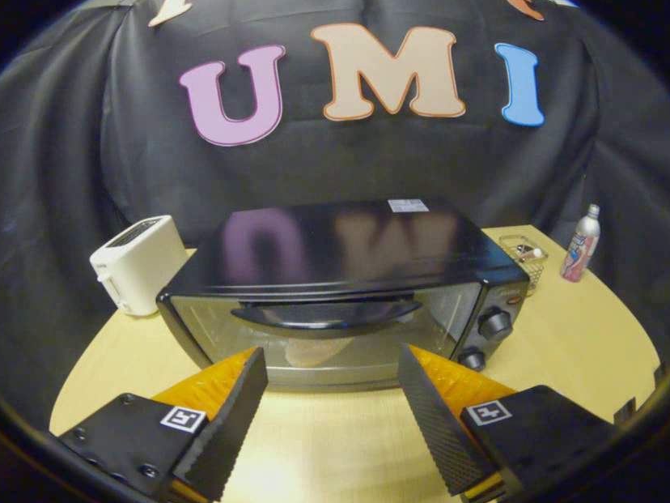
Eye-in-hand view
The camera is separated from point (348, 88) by 514mm.
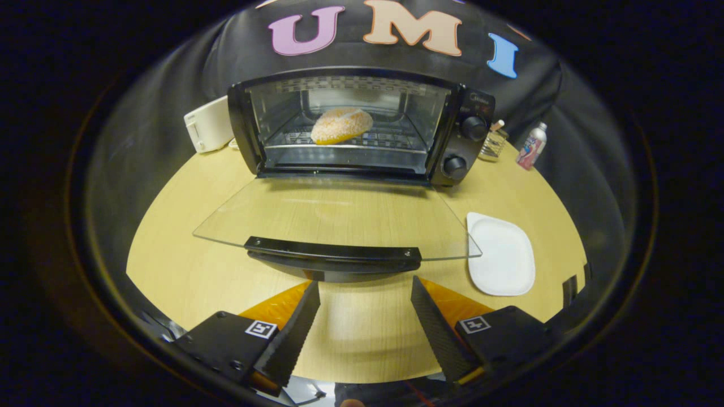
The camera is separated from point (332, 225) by 235mm.
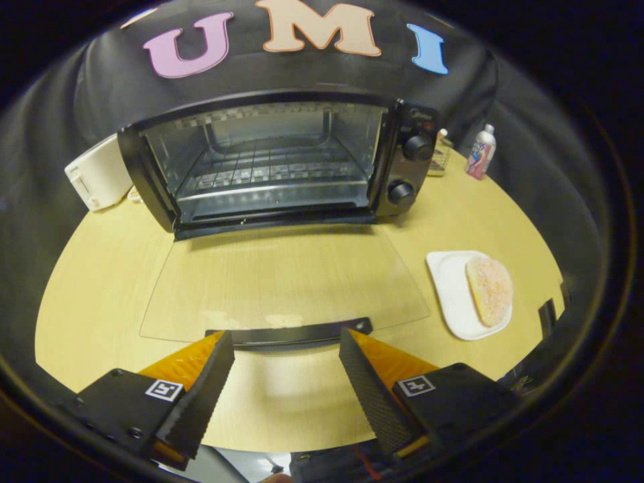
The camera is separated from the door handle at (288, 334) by 185mm.
